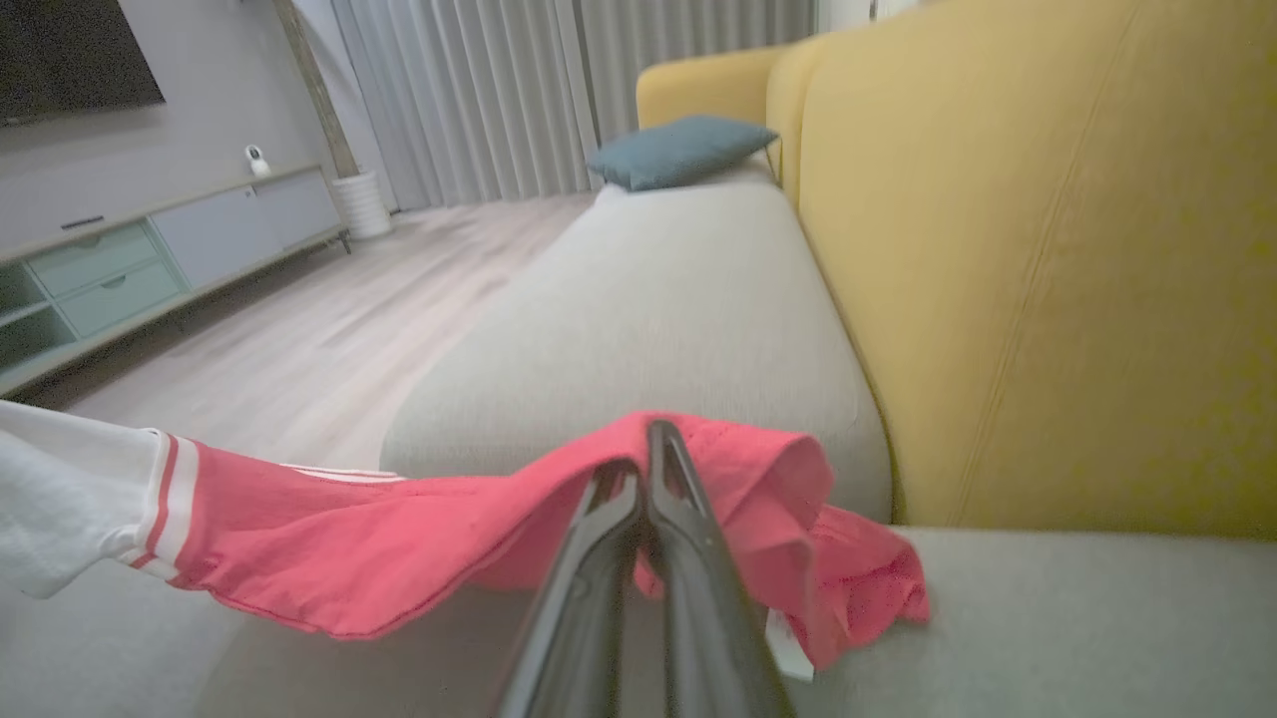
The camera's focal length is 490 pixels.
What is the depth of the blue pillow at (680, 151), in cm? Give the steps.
True span ≈ 50.8 cm
Opposite edges: (602, 175), (765, 127)
Span in pixels = √((765 − 602)² + (175 − 127)²) = 170 px
Depth = focal length × true span / span in pixels = 490 × 50.8 / 170 = 146.4 cm
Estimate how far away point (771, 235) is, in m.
0.928
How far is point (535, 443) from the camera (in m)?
0.507
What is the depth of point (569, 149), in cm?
337.6
